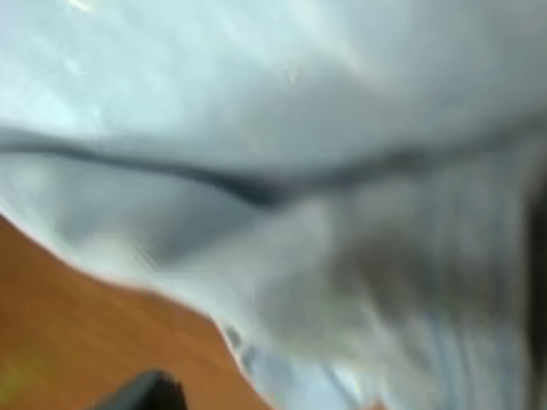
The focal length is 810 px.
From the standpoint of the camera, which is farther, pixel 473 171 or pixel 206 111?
pixel 206 111

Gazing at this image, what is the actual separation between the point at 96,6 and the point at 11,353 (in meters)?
0.18

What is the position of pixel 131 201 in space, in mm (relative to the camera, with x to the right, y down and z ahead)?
(-30, -1, 185)

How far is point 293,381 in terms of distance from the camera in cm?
19.8

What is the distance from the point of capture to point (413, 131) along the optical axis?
5.71 inches

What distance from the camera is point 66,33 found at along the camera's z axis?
0.17 meters

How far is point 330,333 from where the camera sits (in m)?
0.17

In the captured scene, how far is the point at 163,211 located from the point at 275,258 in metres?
0.03

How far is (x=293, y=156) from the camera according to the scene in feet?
0.53

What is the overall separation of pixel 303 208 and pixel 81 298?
124 millimetres

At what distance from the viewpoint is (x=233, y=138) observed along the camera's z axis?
0.542 ft

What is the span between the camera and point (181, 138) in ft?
0.56

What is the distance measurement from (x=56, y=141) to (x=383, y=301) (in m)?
0.08

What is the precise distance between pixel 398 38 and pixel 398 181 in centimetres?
3.2

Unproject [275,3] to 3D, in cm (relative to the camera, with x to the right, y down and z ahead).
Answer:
(0.1, -3.5, 13.9)

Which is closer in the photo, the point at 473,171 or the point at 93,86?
the point at 473,171

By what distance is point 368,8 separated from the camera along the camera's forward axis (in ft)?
0.42

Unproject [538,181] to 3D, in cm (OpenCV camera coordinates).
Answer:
(4.7, -0.4, 13.8)

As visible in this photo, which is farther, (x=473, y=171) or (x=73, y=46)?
(x=73, y=46)

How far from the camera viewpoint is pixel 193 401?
25.2cm
